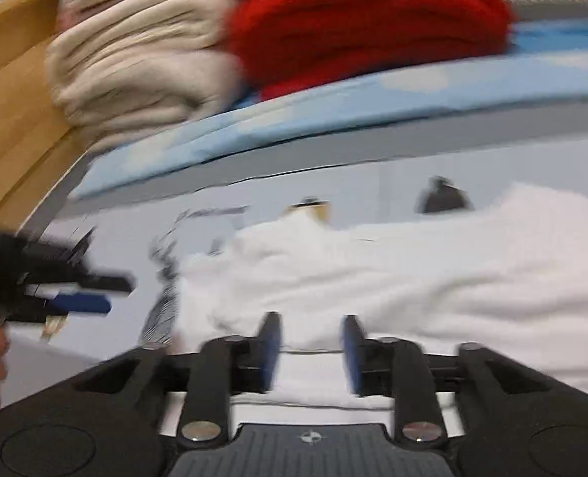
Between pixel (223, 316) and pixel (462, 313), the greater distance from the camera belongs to pixel (223, 316).
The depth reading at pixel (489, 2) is 55.1 centimeters.
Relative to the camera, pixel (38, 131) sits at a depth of 90.7 centimeters.
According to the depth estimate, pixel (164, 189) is 68.7 centimeters from the camera.
